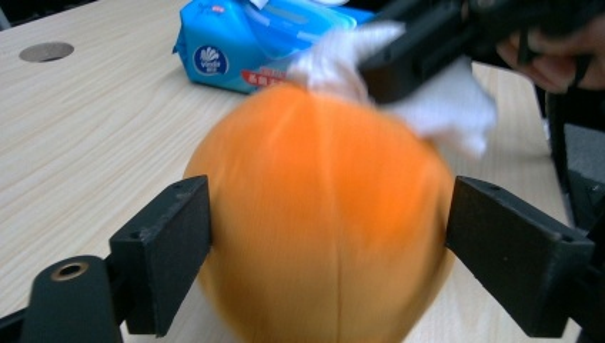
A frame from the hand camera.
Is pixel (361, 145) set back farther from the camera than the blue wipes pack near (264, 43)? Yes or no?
no
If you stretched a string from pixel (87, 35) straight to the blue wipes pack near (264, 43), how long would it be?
Roughly 25.9 centimetres in a straight line.
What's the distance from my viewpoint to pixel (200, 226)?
It's about 8.6 centimetres away.
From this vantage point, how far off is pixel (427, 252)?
About 9.1 centimetres.
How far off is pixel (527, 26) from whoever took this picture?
About 10.8 centimetres from the camera.
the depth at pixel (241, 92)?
The depth is 30.2 centimetres.
